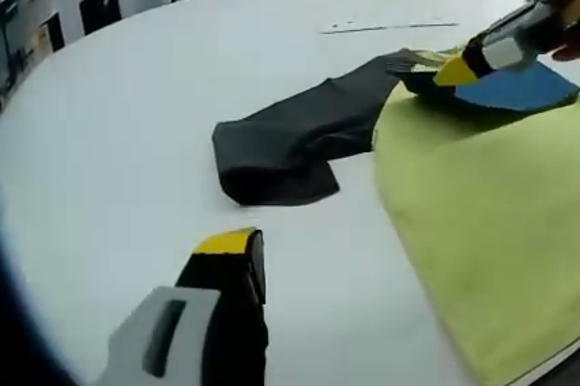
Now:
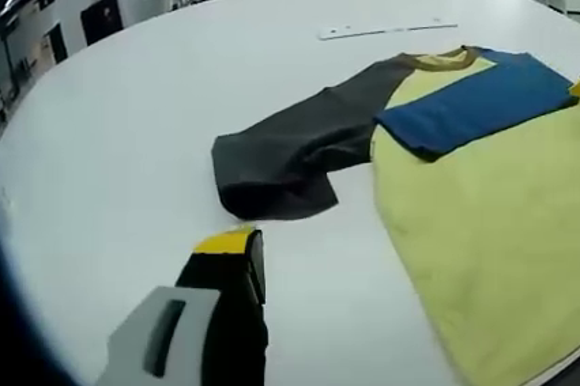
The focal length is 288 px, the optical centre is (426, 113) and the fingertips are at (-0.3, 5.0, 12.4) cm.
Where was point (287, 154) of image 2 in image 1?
[289, 141]
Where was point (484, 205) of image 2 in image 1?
[484, 196]
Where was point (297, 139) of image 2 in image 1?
[299, 127]
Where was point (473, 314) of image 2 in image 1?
[476, 303]
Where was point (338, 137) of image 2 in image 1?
[340, 126]
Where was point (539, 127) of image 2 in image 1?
[538, 123]
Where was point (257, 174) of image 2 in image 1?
[258, 160]
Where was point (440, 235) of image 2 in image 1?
[442, 224]
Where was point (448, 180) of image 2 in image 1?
[449, 170]
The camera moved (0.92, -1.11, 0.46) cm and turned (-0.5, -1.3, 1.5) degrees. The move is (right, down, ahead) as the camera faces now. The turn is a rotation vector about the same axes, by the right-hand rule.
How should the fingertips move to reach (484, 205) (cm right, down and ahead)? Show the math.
In image 1: (484, 196)
Lens distortion: too large to triangulate
Depth ≈ 24.5 cm
Right of the camera ≈ 5.2 cm
Down from the camera ≈ 8.3 cm
Offset = (right, down, depth) − fingertips = (5.2, 8.3, 24.5) − (-0.3, 5.0, 12.4) = (5.5, 3.3, 12.1) cm
Between the fingers? no
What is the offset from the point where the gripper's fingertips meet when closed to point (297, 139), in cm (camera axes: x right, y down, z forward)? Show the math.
In image 1: (299, 127)
Lens distortion: too large to triangulate
Depth ≈ 27.2 cm
Right of the camera ≈ -13.2 cm
Down from the camera ≈ 2.7 cm
Offset = (right, down, depth) − fingertips = (-13.2, 2.7, 27.2) − (-0.3, 5.0, 12.4) = (-12.9, -2.3, 14.8) cm
Between the fingers? no
